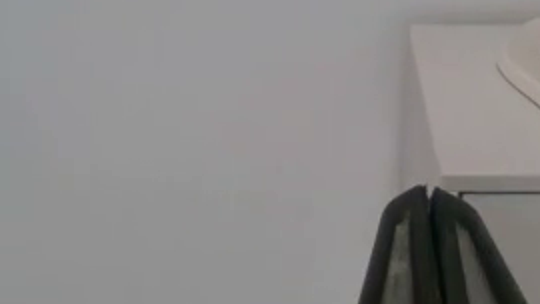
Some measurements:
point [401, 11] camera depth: 17.0 inches
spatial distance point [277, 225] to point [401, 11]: 7.2 inches
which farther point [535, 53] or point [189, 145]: Point [189, 145]
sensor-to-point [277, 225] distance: 19.8 inches
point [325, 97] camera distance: 18.0 inches
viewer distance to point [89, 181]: 19.8 inches
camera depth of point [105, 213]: 20.2 inches
